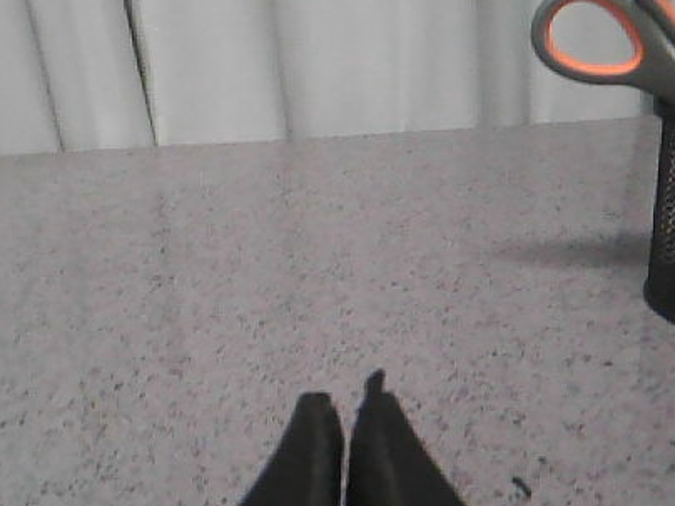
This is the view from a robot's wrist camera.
- Tell me how far into the scene the spot at pixel (x=189, y=288) sits, measured from the camera. In centimetres, please.
- approx. 42.3 centimetres
- From the spot at pixel (x=77, y=319), how far is the spot at pixel (x=575, y=20), in centimetres?
- approx. 44.5 centimetres
- i need the depth for the spot at pixel (x=575, y=20)
In centimetres, please.
- approx. 63.6 centimetres
